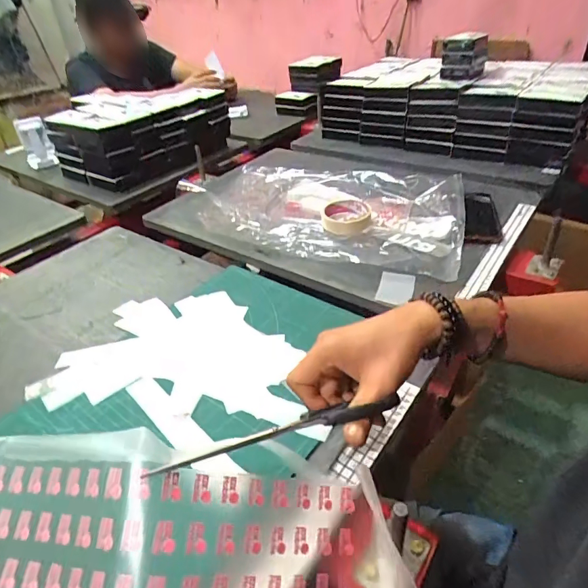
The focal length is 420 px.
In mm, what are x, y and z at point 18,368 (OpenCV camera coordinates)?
(-343, 93, 528)

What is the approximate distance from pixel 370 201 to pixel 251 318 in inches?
14.64

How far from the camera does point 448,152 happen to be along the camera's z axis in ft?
3.23

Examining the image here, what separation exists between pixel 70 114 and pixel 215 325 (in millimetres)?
774

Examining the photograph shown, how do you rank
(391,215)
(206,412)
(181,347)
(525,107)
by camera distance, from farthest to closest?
(525,107), (391,215), (181,347), (206,412)

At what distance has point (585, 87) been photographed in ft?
2.81

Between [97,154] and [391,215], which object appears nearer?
[391,215]

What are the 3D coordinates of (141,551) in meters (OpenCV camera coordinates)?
(-0.091, 0.155, 0.255)

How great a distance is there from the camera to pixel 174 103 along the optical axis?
3.418 feet

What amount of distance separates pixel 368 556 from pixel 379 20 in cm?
164.6

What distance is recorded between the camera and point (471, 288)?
0.60 meters

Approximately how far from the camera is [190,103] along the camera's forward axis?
3.396ft

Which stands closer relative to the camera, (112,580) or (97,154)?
(112,580)

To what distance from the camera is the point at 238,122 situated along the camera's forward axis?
1472 mm

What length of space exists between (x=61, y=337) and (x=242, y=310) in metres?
0.25

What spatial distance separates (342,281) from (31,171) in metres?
0.99

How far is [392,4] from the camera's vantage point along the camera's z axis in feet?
4.57

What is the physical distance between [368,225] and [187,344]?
38.3cm

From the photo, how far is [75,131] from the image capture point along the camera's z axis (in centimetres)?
96.7

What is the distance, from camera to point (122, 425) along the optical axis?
44.2 centimetres

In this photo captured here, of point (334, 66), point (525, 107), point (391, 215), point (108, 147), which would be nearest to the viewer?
point (391, 215)

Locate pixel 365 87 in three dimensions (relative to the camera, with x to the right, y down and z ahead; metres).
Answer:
(0.173, -0.501, 1.026)
